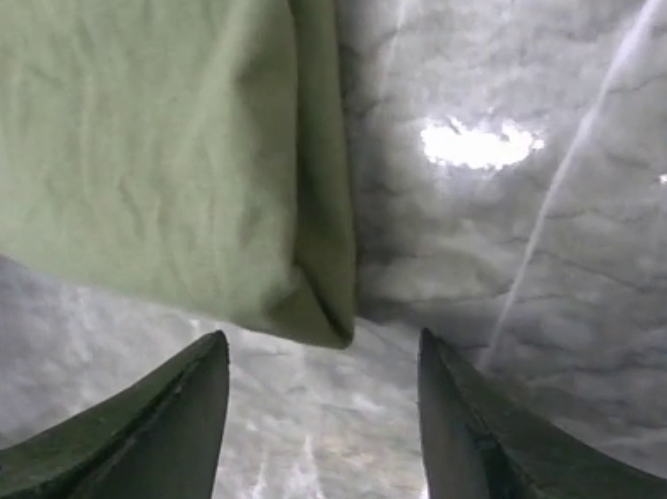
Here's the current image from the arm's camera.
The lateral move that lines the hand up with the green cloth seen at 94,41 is 52 mm to the left.
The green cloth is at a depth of 152 mm.
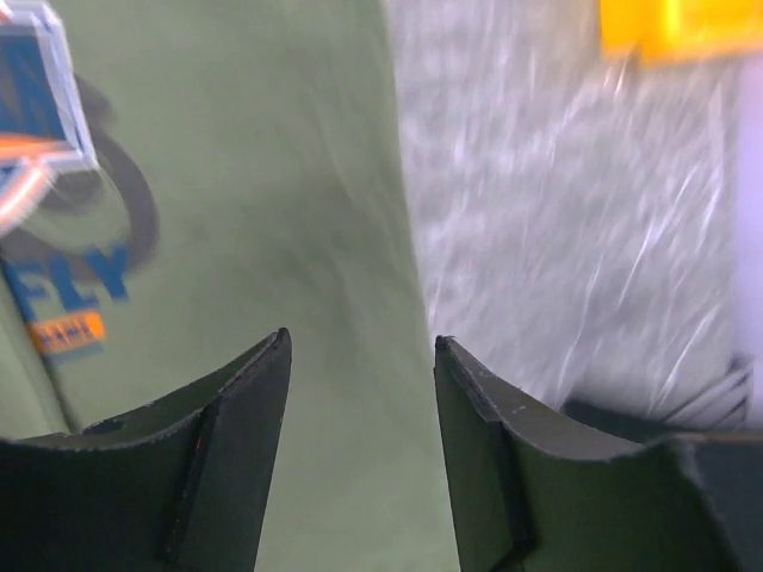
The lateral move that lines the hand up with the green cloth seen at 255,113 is 61 mm to the left.
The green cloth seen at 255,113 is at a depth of 244 mm.
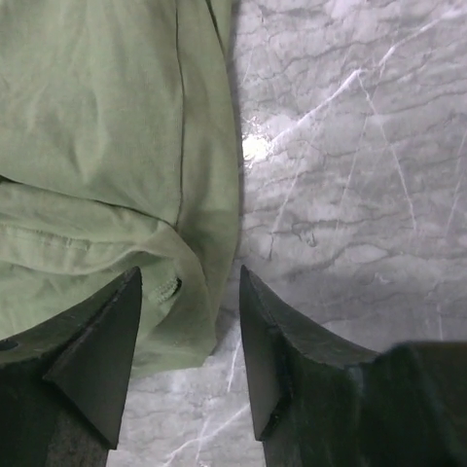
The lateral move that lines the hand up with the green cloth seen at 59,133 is 58 mm to the left.
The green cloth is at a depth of 168 mm.
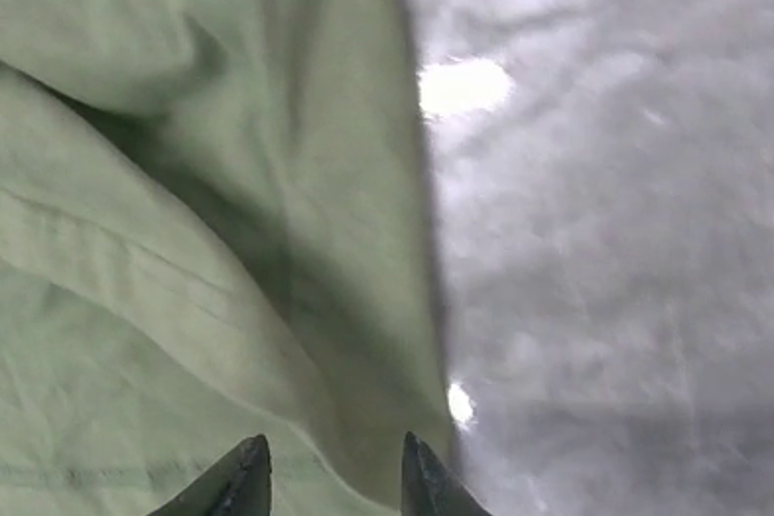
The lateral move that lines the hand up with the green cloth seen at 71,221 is 73 mm to the left.
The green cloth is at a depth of 208 mm.
